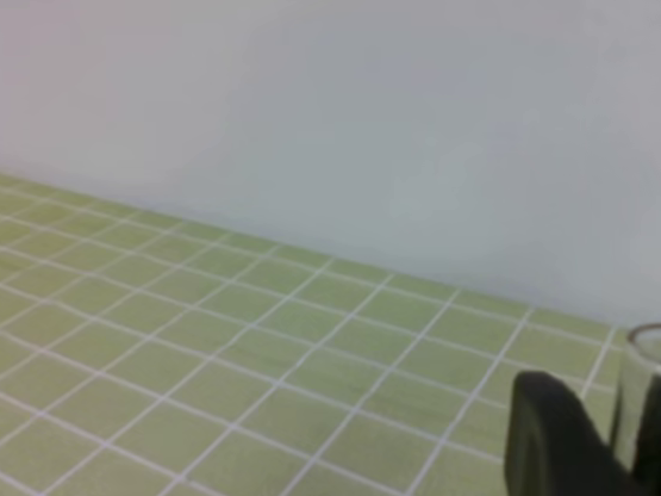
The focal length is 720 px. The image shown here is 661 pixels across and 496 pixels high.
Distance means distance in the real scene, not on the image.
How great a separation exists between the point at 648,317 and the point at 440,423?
154mm

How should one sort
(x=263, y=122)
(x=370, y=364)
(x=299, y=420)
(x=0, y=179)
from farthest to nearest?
(x=0, y=179) → (x=263, y=122) → (x=370, y=364) → (x=299, y=420)

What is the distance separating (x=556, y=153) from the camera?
412 millimetres

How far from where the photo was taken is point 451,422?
1.157 feet

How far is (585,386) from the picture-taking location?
0.374 metres

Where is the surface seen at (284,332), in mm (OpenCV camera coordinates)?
(-28, 50, 432)

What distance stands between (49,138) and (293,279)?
0.296 m

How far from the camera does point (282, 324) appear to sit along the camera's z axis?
0.439 m

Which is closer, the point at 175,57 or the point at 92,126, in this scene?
the point at 175,57

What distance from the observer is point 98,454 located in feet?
1.121

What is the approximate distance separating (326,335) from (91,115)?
1.014 feet

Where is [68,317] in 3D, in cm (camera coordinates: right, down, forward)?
(-16.6, 4.4, 45.7)

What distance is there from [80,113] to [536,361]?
0.423 m

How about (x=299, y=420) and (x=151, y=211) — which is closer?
(x=299, y=420)

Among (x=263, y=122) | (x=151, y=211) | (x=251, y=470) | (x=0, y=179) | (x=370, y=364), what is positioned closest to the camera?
(x=251, y=470)

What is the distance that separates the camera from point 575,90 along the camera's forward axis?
0.392 metres

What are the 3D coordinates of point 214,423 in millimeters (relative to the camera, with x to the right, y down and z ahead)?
(-58, 88, 358)

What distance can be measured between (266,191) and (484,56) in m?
0.194

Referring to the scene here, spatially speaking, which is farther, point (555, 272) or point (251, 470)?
point (555, 272)

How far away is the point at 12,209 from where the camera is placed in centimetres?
62.1

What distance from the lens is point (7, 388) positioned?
0.393 m

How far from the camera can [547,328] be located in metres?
0.426

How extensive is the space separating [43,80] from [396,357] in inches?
15.87
